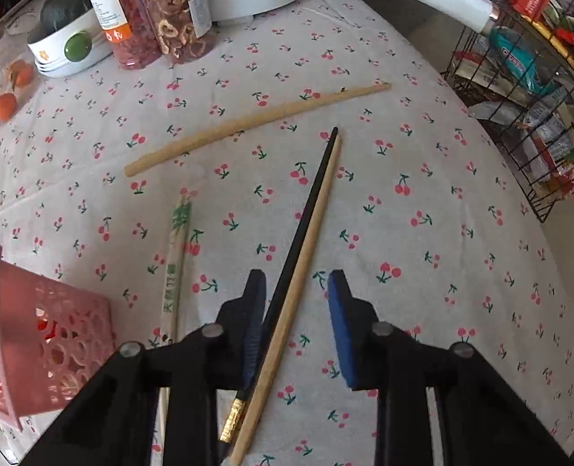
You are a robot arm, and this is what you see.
Query: The long wooden chopstick seen at (252, 120) is how far from the camera?
A) 0.52 metres
B) 0.12 metres
C) 0.20 metres
D) 0.32 metres
Result: C)
Query: Check whether the distance from the camera to the black chopstick seen at (308, 206) is below 0.3 metres.
A) Yes
B) No
Result: A)
Query: If I'm looking through this camera, how far away is the point at (251, 415)?
A) 0.05 metres
B) 0.13 metres
C) 0.03 metres
D) 0.08 metres
Result: B)
Query: In this picture, how far from the camera is the point at (315, 312)?
A) 0.10 metres
B) 0.16 metres
Result: B)
Query: Could you tell me how far apart the black chopstick seen at (308, 206) and the long wooden chopstick seen at (252, 120) really are?
A) 0.02 metres
B) 0.04 metres
C) 0.08 metres
D) 0.01 metres
Result: C)
Query: The point at (340, 335) closer than 0.2 metres to the lens?
A) Yes
B) No
Result: A)
Query: If I'm looking through this camera, how far away is the point at (468, 145)?
A) 0.10 metres
B) 0.19 metres
Result: B)
Query: Let me know the depth of the point at (377, 249).
A) 0.17 metres
B) 0.10 metres
Result: A)
